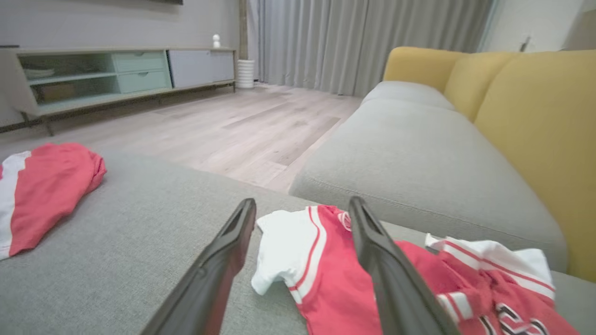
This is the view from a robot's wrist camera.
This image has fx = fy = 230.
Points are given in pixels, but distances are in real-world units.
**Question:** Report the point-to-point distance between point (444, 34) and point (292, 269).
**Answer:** 353.4 centimetres

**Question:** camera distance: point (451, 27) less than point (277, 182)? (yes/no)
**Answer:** no

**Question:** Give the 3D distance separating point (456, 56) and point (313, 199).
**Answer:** 238.7 centimetres

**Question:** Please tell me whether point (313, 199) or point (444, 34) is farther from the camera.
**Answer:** point (444, 34)

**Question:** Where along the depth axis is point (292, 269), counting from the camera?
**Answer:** 20.2 centimetres

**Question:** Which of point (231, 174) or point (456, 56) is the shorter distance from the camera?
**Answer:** point (231, 174)

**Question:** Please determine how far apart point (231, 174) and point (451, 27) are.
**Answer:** 313.3 centimetres

